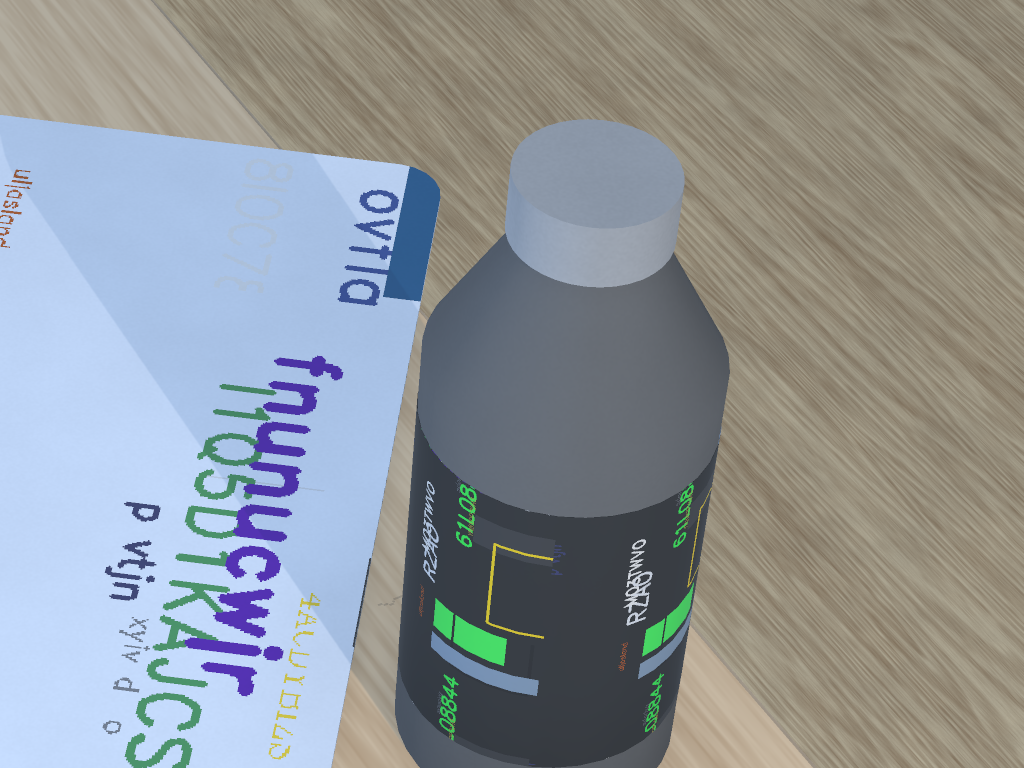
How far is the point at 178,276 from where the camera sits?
734 millimetres

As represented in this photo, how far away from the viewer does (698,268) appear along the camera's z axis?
214.2cm

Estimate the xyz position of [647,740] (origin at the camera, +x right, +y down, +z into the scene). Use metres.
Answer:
(0.026, 0.069, 0.624)

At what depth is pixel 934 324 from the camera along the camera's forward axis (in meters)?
2.117

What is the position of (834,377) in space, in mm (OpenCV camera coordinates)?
(207, -4, 2071)

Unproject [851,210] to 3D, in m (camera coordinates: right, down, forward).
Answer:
(0.231, -0.118, 2.200)

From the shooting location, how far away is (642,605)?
23.29 inches

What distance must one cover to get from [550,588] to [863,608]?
135.6cm

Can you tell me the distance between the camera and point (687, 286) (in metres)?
0.571

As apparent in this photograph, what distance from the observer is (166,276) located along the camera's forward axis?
733mm

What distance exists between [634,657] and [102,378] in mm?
163

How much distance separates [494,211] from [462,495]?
62.95 inches

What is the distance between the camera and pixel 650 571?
58.6cm

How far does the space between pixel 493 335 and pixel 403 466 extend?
0.449ft

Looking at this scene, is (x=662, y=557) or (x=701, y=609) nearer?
(x=662, y=557)

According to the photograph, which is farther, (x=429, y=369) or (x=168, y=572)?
(x=168, y=572)

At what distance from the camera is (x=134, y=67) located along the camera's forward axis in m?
0.793

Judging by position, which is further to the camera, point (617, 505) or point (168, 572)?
point (168, 572)

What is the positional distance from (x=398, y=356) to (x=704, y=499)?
5.73 inches

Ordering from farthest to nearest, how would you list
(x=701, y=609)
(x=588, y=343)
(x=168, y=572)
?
(x=701, y=609)
(x=168, y=572)
(x=588, y=343)

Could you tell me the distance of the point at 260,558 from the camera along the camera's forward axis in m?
0.669

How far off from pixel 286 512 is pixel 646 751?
101mm

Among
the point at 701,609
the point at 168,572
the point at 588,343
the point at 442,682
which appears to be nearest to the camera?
the point at 588,343
